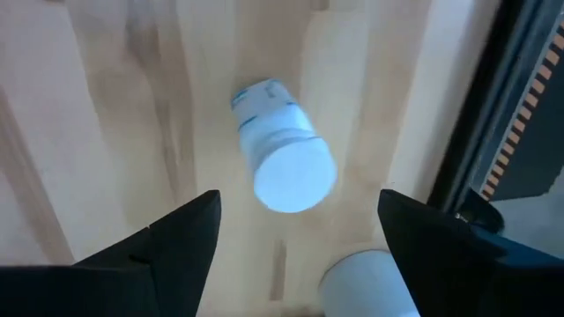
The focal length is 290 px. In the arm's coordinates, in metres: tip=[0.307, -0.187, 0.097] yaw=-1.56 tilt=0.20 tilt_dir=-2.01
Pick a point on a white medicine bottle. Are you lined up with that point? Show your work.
White medicine bottle: at (281, 147)
Spot straight below the gripper: (295, 180)
Gap right in the image ≈ -0.007 m
Gap up in the image ≈ 0.016 m
Image right, in the arm's axes = (cos(yaw), sin(yaw)) = (cos(-1.56), sin(-1.56)) = (0.011, -1.000)
Image up, in the arm's axes = (-sin(yaw), cos(yaw)) = (1.000, 0.011)
Move = gap right · image right + gap up · image up = -0.007 · (0.011, -1.000) + 0.016 · (1.000, 0.011) = (0.016, 0.007) m
Goal = tip + move = (0.307, -0.187) + (0.016, 0.007) = (0.323, -0.180) m
Length of the move = √(0.016² + 0.007²) = 0.017 m
Lined up (within 0.02 m)? 0.017 < 0.02, so yes
